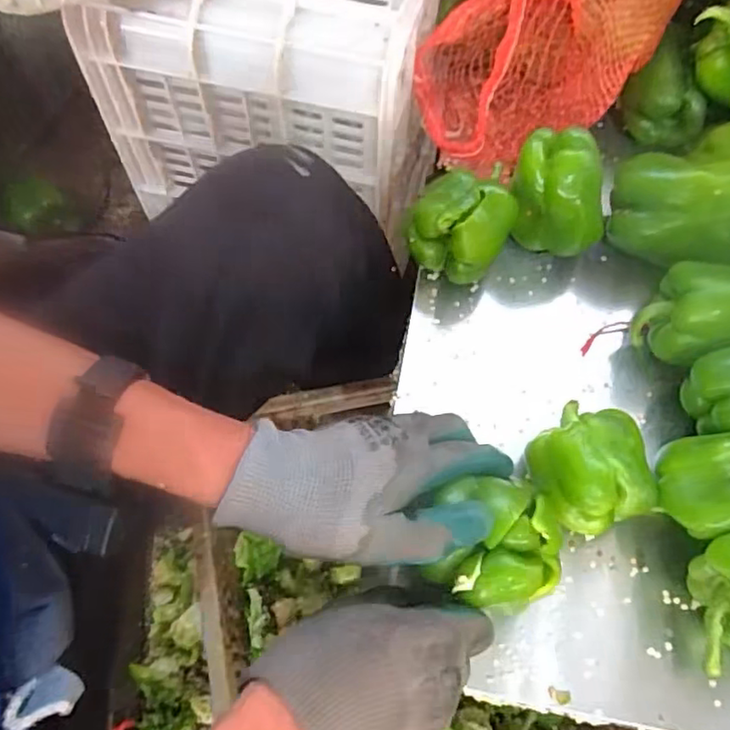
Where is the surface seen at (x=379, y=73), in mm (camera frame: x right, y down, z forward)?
(11, -231, 494)

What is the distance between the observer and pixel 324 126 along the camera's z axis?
555mm

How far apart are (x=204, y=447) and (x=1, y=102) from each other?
91.2 cm

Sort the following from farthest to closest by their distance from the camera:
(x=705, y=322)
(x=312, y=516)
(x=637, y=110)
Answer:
(x=637, y=110) → (x=705, y=322) → (x=312, y=516)

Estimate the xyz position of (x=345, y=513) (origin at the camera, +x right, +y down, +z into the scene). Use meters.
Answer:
(-0.011, 0.082, 0.342)

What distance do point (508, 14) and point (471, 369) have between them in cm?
31.6

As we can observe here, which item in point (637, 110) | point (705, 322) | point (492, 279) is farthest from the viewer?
point (637, 110)

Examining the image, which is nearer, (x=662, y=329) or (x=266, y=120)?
(x=662, y=329)

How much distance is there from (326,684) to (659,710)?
23.3cm

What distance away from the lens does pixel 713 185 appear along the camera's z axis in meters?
0.489

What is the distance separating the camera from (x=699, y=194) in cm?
49.4

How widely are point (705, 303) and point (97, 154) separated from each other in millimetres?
976

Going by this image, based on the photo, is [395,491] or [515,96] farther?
[515,96]

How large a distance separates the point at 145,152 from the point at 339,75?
0.239 metres

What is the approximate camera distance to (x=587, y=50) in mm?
504

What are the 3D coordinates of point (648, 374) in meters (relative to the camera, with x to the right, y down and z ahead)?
(0.234, 0.008, 0.510)

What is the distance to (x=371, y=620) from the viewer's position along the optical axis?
33.5cm

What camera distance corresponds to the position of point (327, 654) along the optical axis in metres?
0.323

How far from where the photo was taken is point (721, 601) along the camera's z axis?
15.28 inches

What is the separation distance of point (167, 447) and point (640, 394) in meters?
0.370

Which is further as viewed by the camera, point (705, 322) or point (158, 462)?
point (705, 322)

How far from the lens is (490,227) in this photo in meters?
0.496

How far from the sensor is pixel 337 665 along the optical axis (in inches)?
12.58
